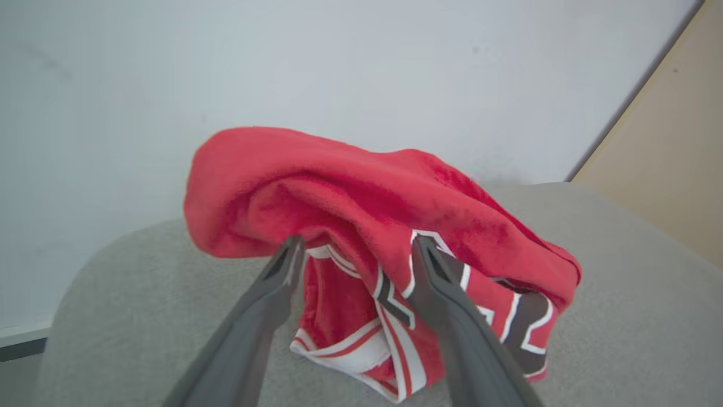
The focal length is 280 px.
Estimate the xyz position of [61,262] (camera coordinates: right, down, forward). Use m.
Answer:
(-0.422, 0.049, 0.362)

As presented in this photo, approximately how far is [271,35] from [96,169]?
0.260 m

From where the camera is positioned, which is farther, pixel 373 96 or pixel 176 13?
pixel 373 96

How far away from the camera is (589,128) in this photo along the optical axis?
2.482 ft

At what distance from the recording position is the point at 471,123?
54.1 centimetres

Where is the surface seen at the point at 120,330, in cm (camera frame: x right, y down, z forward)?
(-15.9, 6.8, 17.3)

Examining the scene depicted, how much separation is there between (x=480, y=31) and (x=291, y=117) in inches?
12.53

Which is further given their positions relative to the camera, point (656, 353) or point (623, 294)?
point (623, 294)

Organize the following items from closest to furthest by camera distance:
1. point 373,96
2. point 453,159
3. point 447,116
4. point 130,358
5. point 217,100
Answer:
point 130,358, point 217,100, point 373,96, point 447,116, point 453,159

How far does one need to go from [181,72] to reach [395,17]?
26.8cm

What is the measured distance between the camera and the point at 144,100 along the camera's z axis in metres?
0.291

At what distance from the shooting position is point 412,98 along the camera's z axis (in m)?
0.444

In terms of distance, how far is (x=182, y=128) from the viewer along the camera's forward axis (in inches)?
12.87

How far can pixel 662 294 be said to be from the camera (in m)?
0.296

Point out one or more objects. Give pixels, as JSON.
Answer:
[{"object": "red jersey", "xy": [367, 181]}]

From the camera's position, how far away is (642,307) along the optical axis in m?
0.270

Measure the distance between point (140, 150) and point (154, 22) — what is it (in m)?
0.143

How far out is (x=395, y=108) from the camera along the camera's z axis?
1.459 feet
